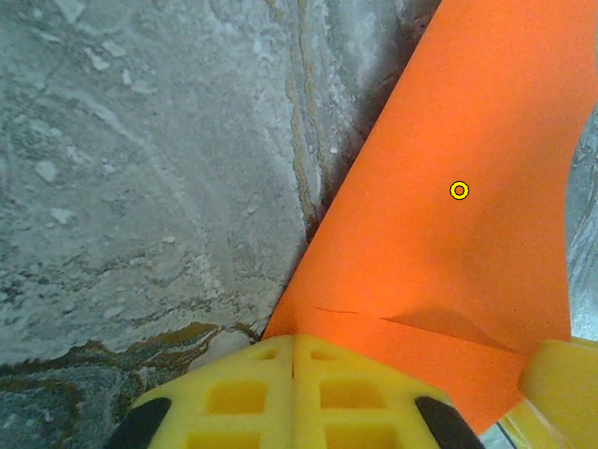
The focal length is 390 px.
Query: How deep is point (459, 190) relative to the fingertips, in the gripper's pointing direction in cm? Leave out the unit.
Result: 3.3
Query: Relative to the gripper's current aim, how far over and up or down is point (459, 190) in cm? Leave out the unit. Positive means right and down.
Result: [+4.7, -3.0]
